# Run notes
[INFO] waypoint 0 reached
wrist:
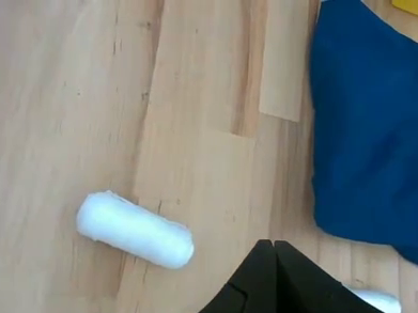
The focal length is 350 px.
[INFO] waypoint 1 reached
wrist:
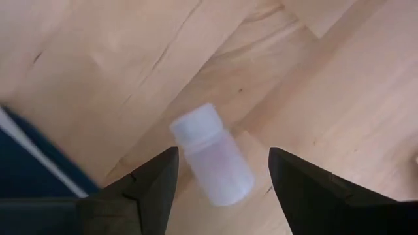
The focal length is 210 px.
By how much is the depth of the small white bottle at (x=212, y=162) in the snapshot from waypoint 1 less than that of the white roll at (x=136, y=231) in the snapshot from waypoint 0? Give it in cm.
8.9
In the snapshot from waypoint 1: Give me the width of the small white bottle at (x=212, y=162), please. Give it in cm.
3.4
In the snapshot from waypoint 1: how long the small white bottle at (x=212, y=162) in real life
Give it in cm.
6.8
